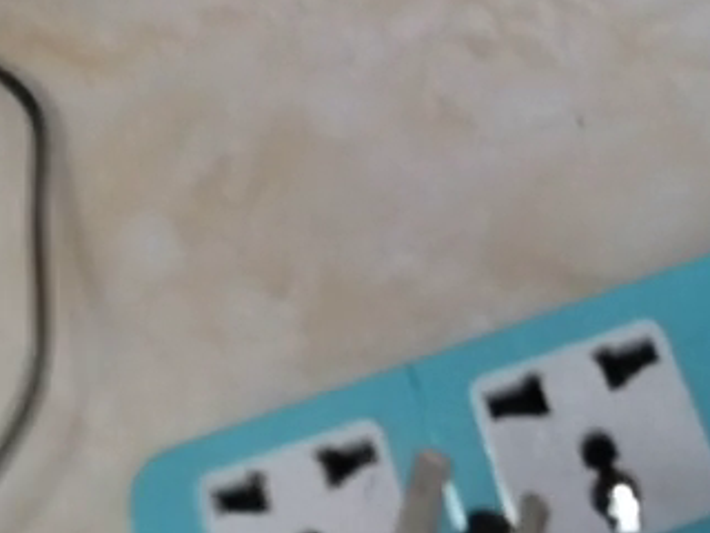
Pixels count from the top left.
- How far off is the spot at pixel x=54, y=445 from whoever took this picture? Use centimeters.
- 23.8 centimetres
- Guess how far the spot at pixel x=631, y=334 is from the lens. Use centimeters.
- 18.3 centimetres
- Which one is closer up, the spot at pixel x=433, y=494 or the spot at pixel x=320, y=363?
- the spot at pixel x=433, y=494
